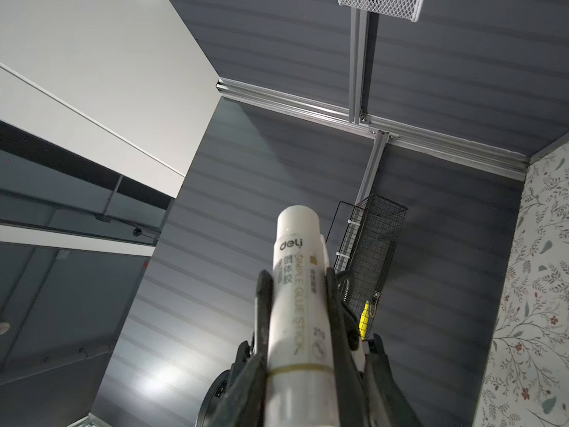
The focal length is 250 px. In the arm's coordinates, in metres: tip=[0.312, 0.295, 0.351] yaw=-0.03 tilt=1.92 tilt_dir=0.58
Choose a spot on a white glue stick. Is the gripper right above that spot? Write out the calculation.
White glue stick: pixel (302, 407)
Where the gripper would land: (312, 366)
Gap right in the image: about -0.012 m
Gap up in the image: about -0.012 m
Image right, in the arm's axes = (cos(yaw), sin(yaw)) = (cos(-0.03), sin(-0.03)) = (1.000, -0.030)
Image up, in the arm's axes = (-sin(yaw), cos(yaw)) = (0.030, 1.000)
Move = gap right * image right + gap up * image up = -0.012 * (1.000, -0.030) + (-0.012) * (0.030, 1.000) = (-0.012, -0.012) m
Goal = tip + move = (0.312, 0.295) + (-0.012, -0.012) = (0.300, 0.283) m
Distance to move = sqrt((-0.012)^2 + (-0.012)^2) = 0.017 m
Lined up (within 0.02 m)? 0.017 < 0.02, so yes
